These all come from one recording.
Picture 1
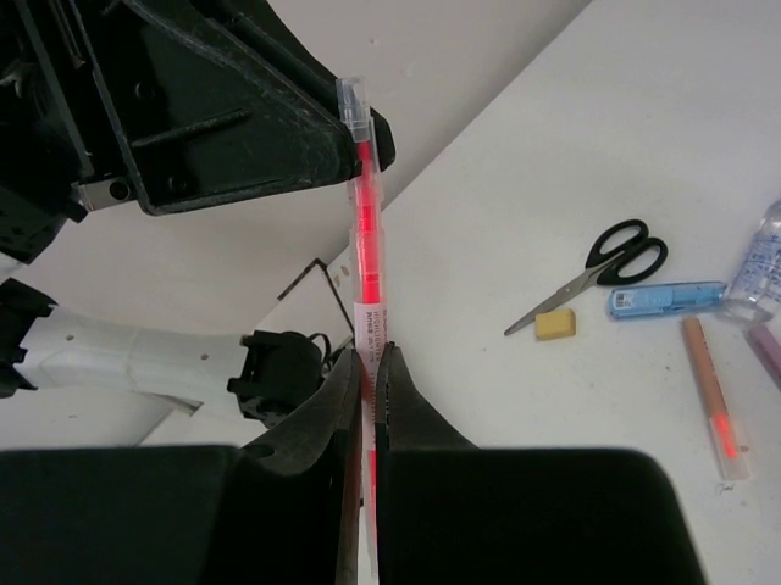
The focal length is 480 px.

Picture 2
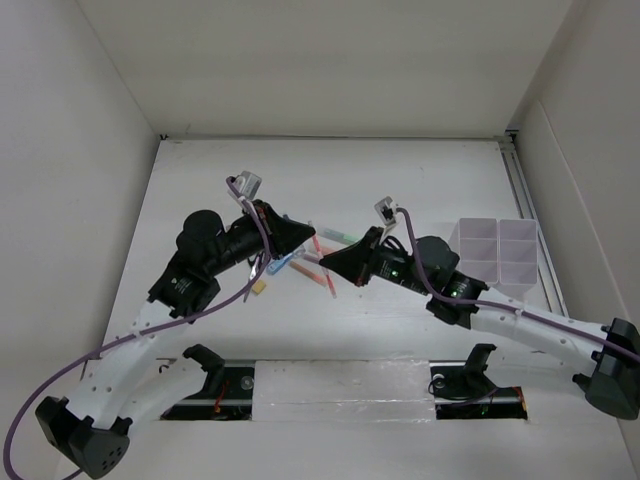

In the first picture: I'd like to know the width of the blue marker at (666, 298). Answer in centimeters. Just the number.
2.4

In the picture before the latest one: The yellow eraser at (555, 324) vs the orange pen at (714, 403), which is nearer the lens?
orange pen

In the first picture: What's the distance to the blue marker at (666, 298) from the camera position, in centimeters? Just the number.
36.5

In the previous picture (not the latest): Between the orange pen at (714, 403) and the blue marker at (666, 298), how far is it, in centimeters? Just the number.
8.5

